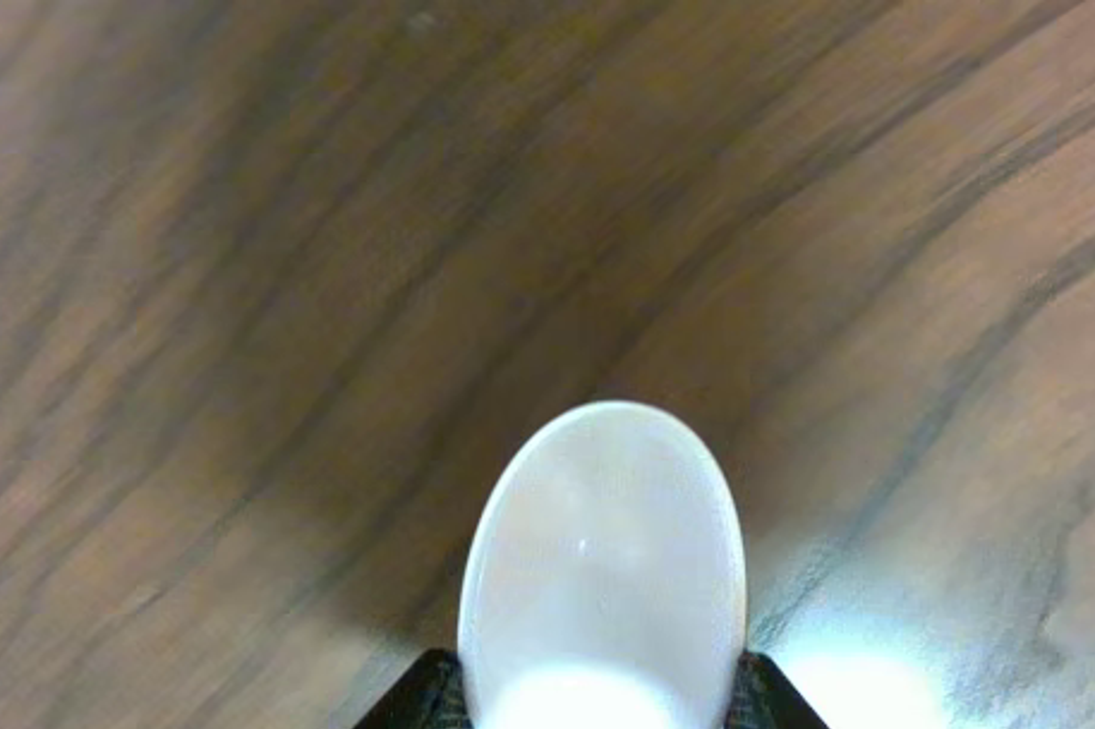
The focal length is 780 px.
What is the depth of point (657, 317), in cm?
9.0
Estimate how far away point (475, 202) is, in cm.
8.9
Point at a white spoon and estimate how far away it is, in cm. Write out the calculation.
Pixel: (605, 586)
Edges: (458, 633), (741, 633)
Size in the image = 741 - 458 = 283 px
True size: about 3.5 cm
Depth = focal length * true size / size in the image = 780 * 3.5 / 283 = 9.6 cm
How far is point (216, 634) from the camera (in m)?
0.105
